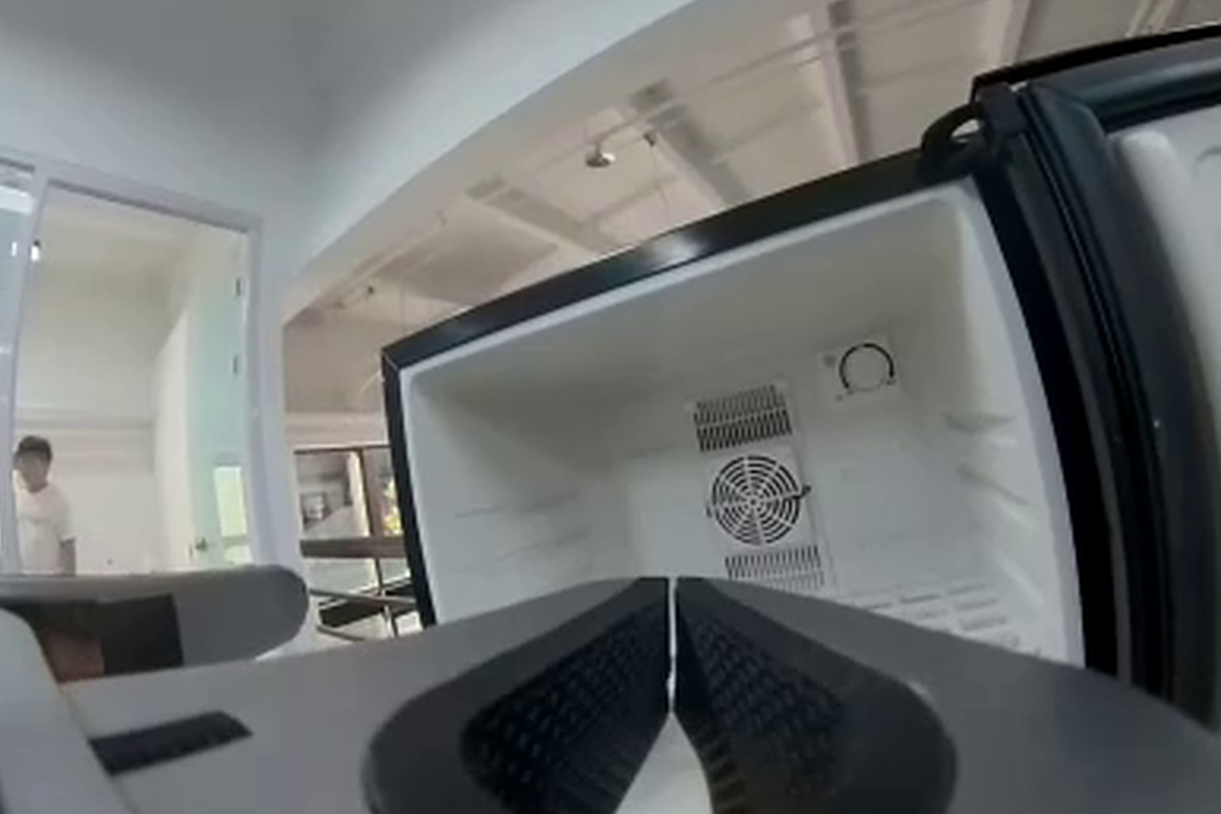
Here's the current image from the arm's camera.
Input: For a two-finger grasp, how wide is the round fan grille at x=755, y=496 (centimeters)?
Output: Roughly 8 cm.
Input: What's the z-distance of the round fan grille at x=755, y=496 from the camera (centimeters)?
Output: Maybe 41 cm.
